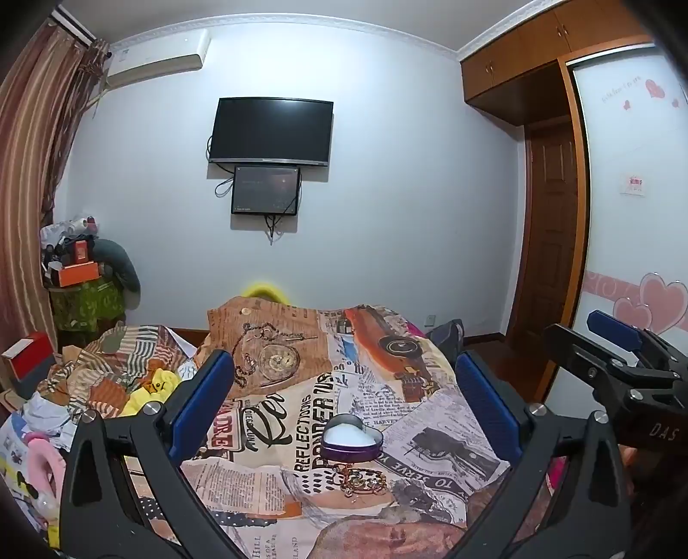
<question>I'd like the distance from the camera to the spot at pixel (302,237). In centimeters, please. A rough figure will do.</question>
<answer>That's 160 cm.</answer>
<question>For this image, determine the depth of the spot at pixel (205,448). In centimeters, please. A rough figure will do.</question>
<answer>Around 32 cm.</answer>
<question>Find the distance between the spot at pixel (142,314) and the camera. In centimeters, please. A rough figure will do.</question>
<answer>Somewhere near 144 cm.</answer>
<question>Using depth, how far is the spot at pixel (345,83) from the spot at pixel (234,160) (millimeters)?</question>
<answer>Somewhere around 911 mm.</answer>
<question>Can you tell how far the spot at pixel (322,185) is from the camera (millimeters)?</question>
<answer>Maybe 1561 mm.</answer>
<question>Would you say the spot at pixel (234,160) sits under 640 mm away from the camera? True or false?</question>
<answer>False.</answer>
